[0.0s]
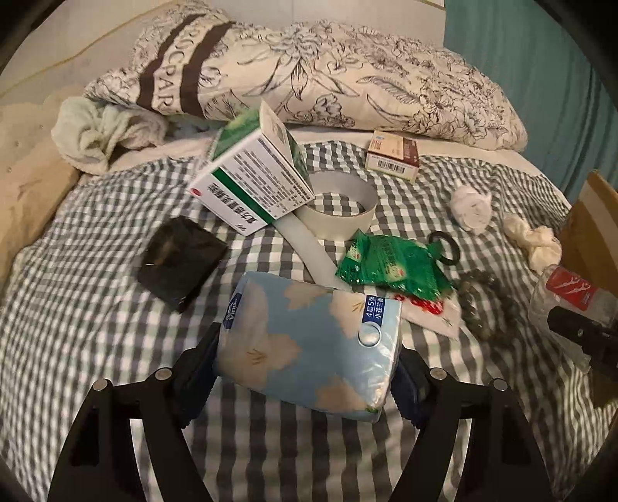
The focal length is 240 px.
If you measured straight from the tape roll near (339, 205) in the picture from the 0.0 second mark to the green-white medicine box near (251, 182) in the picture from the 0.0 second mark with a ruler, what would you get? 10.9 centimeters
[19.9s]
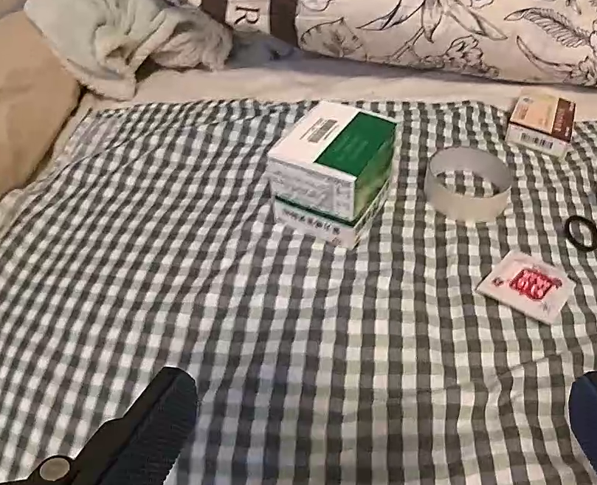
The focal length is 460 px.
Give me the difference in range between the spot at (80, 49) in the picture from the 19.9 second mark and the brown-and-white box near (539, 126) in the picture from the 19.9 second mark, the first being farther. 13.6 centimeters
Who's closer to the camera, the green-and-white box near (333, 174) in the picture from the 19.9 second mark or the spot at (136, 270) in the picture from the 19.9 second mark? the green-and-white box near (333, 174) in the picture from the 19.9 second mark
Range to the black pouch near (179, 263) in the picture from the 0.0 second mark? 15.5 centimeters
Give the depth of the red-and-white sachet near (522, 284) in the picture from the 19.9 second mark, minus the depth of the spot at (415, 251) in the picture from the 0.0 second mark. 14.5 centimeters
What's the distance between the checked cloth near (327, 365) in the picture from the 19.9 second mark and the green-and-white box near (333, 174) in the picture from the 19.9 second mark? 13.4 centimeters
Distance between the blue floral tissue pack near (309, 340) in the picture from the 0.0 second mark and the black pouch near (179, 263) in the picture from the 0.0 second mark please 11.6 centimeters
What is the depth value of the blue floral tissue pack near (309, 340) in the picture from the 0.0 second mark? 8.7 centimeters
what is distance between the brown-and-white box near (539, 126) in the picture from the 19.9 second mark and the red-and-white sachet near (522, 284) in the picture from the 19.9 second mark 21.6 centimeters
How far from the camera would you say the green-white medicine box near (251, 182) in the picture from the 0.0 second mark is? 16.8 centimeters
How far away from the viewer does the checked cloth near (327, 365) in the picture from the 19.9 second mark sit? 29.4 centimeters
